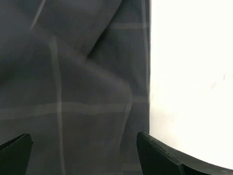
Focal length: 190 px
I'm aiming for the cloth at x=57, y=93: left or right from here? Left.
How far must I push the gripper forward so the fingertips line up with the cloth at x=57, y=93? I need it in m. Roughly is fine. 0.05 m.
